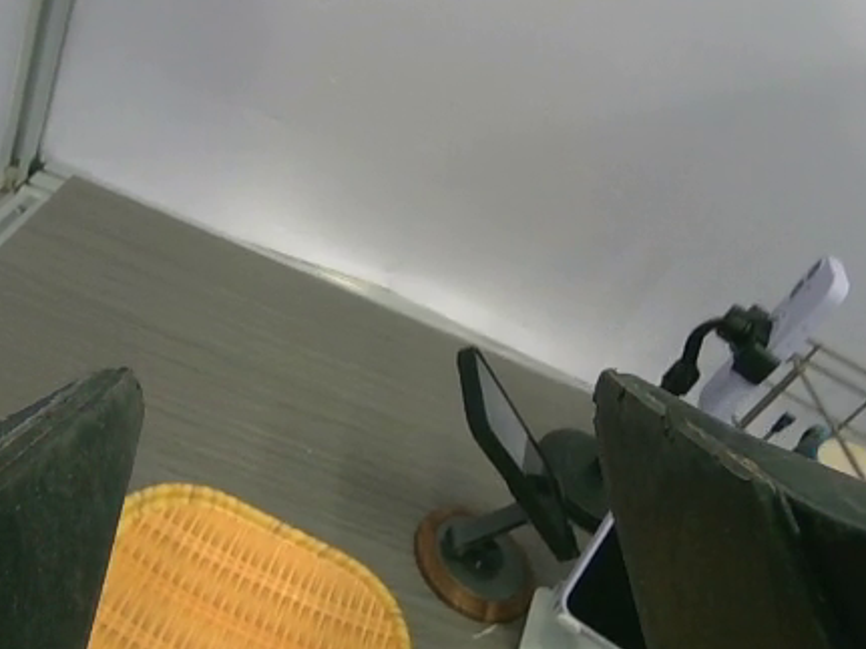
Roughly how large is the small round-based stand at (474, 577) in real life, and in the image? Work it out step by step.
Physical size ≈ 7.0 cm
Edge pixels: (471, 513), (477, 620)
Size in pixels = √((477 - 471)² + (620 - 513)²) = 107 px
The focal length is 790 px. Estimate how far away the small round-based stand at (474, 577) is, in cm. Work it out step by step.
Distance = focal length · physical size / size in pixels = 790 · 7.0 / 107 = 51.7 cm
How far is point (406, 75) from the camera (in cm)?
70.1
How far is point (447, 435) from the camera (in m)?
0.662
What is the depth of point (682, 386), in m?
0.615
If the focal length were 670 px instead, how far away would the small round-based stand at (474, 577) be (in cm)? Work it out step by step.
Distance = focal length · physical size / size in pixels = 670 · 7.0 / 107 = 43.8 cm
